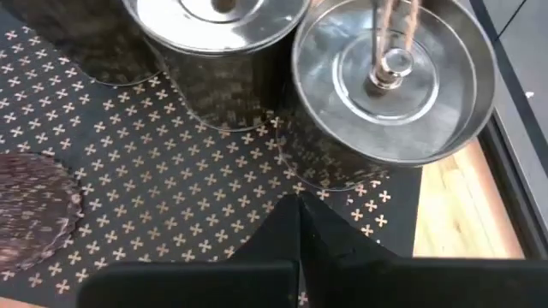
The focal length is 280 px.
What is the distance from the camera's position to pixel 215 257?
16.7cm

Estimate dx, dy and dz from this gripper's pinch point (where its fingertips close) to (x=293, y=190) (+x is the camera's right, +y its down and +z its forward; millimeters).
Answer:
(3, 4, 70)

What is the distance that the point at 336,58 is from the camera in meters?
0.11

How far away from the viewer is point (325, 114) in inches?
3.96

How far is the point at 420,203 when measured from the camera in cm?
32.0

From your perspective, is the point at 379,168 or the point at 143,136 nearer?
the point at 379,168

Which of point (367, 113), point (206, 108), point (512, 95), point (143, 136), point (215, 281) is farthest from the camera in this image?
point (512, 95)

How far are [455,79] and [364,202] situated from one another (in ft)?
0.31

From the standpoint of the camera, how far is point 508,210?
1.052 feet

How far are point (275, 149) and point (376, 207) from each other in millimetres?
75

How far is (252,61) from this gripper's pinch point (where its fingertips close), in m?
0.06

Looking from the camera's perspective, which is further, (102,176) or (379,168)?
(102,176)

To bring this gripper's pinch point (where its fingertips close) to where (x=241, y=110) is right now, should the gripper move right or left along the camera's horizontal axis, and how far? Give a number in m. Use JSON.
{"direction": "left", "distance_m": 0.027}

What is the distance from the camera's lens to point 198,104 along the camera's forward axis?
15.7 centimetres

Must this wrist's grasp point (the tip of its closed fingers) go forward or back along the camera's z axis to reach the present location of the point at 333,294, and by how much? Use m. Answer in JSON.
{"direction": "back", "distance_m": 0.046}

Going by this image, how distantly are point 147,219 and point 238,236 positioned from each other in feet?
0.19

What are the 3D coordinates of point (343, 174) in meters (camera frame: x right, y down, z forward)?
(0.035, 0.009, 0.133)

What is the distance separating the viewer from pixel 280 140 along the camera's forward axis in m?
0.17

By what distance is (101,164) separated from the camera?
17.6 cm

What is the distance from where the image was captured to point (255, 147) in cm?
18.4

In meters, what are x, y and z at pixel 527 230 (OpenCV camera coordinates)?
(0.285, 0.083, 0.306)

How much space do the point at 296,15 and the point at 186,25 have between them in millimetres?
42

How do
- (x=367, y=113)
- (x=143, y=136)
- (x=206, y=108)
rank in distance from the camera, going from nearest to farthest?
(x=367, y=113) < (x=206, y=108) < (x=143, y=136)

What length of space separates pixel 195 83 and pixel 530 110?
1.71m

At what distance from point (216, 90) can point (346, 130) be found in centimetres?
6.5

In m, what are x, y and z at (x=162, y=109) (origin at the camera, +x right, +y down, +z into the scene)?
(-0.074, -0.032, 0.187)

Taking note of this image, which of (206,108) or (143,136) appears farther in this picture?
(143,136)
